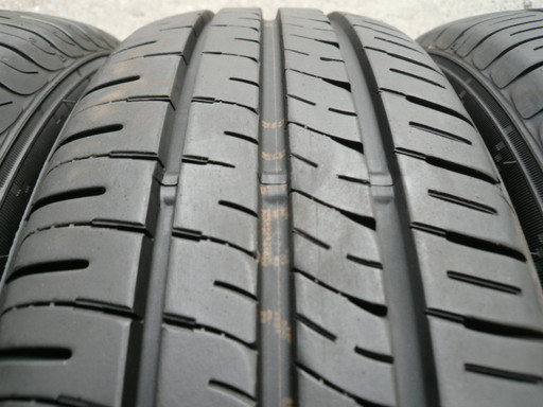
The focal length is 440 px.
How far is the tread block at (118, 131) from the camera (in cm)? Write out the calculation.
Opposite edges: (57, 140), (167, 128)
Physical size ≈ 3.4 cm
Apparent size = sqrt((167 - 57)^2 + (140 - 128)^2) = 111 px
Distance = focal length * physical size / apparent size = 440 * 3.4 / 111 = 13.5 cm
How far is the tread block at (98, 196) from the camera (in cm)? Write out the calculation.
Opposite edges: (35, 198), (151, 190)
Physical size ≈ 3.2 cm
Apparent size = sqrt((151 - 35)^2 + (198 - 190)^2) = 116 px
Distance = focal length * physical size / apparent size = 440 * 3.2 / 116 = 12.1 cm
